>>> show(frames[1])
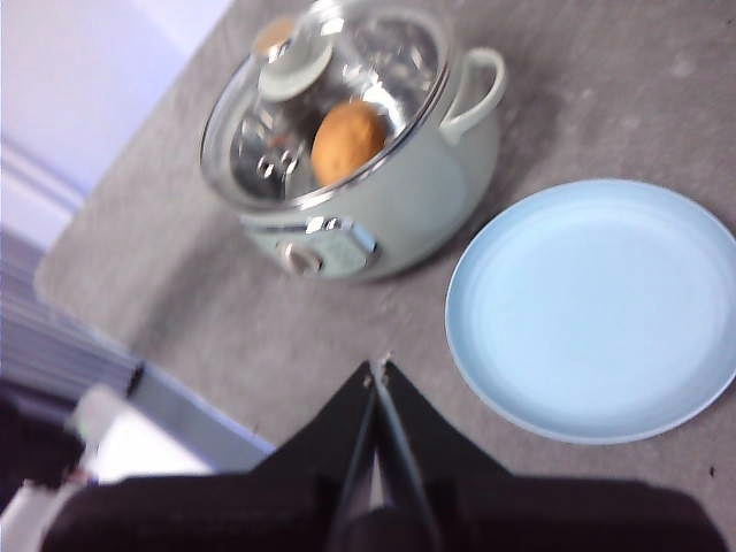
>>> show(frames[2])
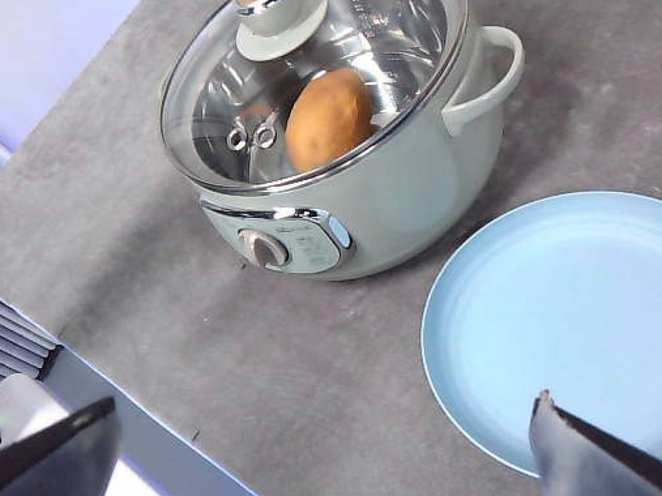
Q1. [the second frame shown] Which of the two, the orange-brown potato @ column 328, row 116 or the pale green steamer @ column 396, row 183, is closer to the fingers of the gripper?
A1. The pale green steamer

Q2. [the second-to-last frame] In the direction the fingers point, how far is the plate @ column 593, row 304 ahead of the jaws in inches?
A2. Approximately 9.0 inches

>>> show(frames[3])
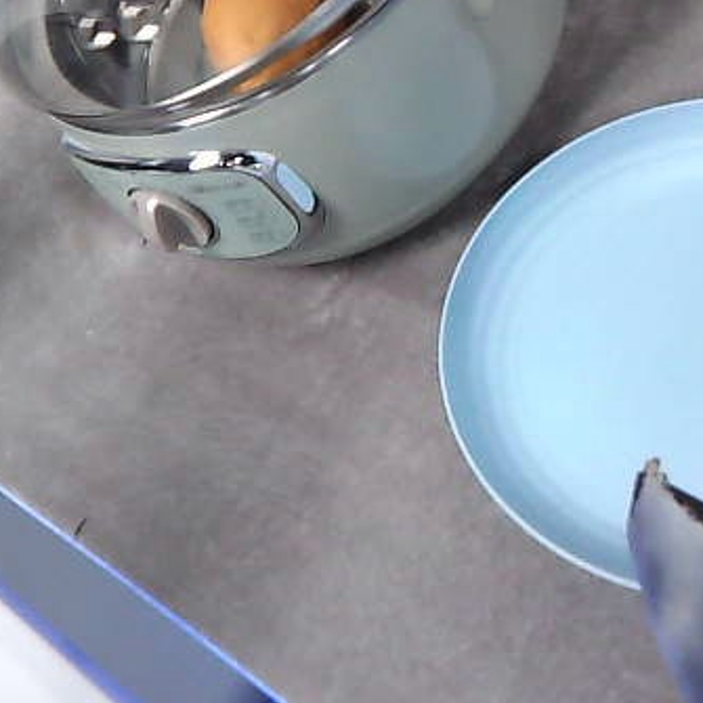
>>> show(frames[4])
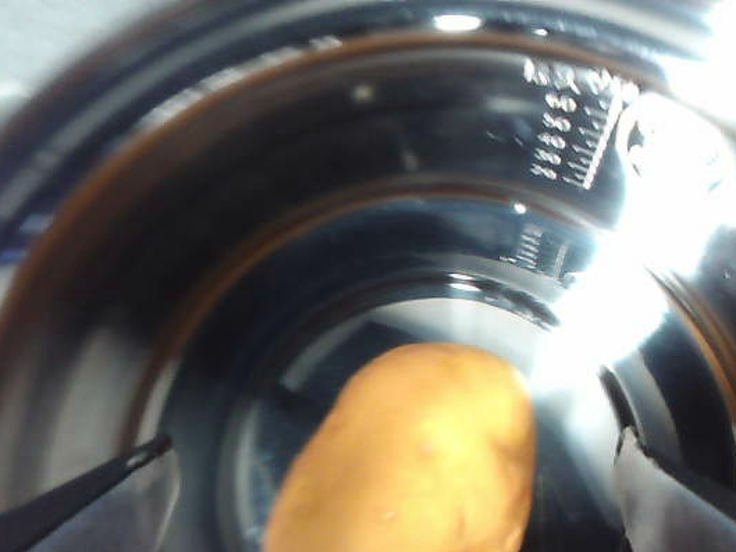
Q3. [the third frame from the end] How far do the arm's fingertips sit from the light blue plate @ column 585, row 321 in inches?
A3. Approximately 12.0 inches

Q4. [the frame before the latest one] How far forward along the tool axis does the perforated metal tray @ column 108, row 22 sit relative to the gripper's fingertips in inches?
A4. Approximately 14.8 inches

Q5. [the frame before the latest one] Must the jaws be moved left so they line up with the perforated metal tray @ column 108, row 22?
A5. Yes

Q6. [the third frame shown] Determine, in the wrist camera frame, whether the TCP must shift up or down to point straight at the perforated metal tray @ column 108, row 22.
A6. Up

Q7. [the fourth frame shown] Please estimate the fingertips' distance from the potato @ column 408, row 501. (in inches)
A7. Approximately 0.5 inches

